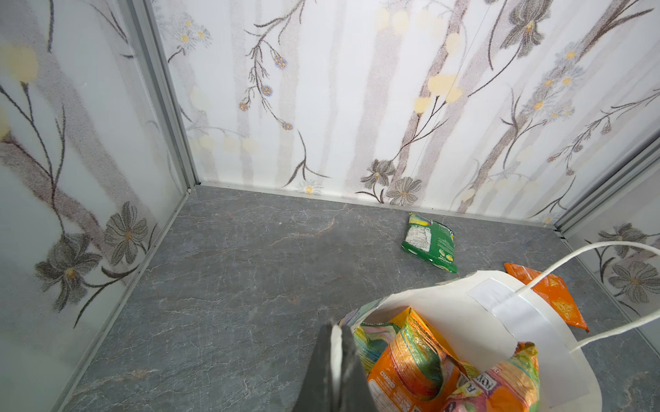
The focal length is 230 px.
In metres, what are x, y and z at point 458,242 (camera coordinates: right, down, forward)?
(0.333, 0.100, 0.634)

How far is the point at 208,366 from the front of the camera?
351 millimetres

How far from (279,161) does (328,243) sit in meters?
0.24

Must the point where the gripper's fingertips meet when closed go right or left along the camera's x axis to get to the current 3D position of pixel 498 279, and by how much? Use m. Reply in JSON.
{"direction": "right", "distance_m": 0.176}

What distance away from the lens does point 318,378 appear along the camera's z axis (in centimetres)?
6.6

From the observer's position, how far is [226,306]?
0.41 metres

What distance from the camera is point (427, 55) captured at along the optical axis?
469 mm

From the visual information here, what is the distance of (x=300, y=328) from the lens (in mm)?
411

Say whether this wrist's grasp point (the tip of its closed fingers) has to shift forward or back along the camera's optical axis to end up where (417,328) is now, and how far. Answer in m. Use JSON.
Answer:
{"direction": "forward", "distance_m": 0.137}

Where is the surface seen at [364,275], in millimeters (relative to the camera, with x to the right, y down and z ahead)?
(61, 148, 509)

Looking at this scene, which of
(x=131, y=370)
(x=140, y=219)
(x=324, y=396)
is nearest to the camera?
(x=324, y=396)

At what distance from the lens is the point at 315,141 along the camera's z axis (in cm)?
57.8

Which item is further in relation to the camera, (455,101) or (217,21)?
(455,101)

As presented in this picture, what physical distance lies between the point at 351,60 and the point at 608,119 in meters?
0.67

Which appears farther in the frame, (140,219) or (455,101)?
(455,101)

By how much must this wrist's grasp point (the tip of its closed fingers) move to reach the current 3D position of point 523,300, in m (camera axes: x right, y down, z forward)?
(0.203, 0.048, 0.156)

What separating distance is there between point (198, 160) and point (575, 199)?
1.15 m

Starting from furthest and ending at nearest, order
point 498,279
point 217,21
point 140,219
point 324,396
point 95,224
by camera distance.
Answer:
point 140,219, point 217,21, point 95,224, point 498,279, point 324,396

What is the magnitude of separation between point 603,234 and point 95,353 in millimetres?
1232

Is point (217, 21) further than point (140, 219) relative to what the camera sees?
No

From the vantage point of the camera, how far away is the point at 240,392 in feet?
1.11

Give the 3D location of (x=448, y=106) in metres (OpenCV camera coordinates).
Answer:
(0.260, -0.213, 0.540)

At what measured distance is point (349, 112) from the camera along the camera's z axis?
53.6 cm

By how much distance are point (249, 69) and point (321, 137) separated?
0.20 metres

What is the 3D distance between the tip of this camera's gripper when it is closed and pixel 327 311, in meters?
0.37

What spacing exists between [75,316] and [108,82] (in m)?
0.34

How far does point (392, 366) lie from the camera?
21.9 cm
